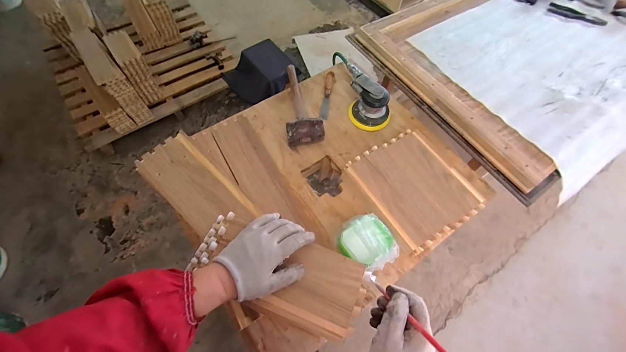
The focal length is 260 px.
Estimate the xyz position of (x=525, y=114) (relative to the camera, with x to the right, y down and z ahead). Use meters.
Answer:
(0.562, -0.163, 0.700)

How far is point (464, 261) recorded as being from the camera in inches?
51.73

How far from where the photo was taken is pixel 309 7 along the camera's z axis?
6.833 ft

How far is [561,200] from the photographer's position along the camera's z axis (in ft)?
2.290

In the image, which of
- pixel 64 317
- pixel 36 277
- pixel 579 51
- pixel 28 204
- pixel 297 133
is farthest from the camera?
pixel 28 204

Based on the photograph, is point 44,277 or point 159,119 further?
point 159,119

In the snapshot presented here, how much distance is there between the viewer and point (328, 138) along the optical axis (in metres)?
0.713

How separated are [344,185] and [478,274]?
3.499 ft

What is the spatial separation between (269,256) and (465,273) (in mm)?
1265

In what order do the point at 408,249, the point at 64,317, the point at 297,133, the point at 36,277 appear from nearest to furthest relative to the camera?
the point at 64,317, the point at 408,249, the point at 297,133, the point at 36,277

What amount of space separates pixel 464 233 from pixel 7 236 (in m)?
2.188

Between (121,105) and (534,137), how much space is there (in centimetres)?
164.8

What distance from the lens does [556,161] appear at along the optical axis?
64.6cm

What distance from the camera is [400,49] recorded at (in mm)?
786

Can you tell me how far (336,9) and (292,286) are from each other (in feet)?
7.489

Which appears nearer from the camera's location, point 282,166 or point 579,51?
point 282,166

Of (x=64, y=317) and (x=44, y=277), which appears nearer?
(x=64, y=317)

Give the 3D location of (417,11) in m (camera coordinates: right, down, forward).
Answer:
(0.346, -0.543, 0.873)

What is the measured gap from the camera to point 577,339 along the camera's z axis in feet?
3.767

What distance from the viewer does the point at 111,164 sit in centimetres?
140.2

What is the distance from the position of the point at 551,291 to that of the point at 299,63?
1906 mm

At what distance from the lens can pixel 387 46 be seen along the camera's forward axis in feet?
2.565

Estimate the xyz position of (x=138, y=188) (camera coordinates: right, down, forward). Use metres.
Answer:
(-0.898, 0.066, 1.361)
